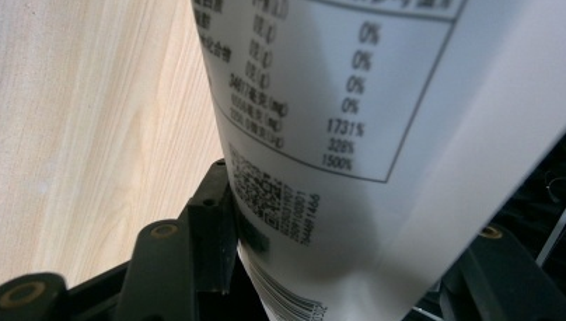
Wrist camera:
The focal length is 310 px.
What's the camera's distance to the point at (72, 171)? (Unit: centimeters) 17.6 cm
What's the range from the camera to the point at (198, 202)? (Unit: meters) 0.077 m
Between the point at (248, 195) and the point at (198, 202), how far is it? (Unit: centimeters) 1.5 cm
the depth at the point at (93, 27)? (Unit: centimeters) 15.5 cm
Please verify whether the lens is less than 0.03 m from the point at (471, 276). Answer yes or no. no
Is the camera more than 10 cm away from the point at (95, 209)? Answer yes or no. yes
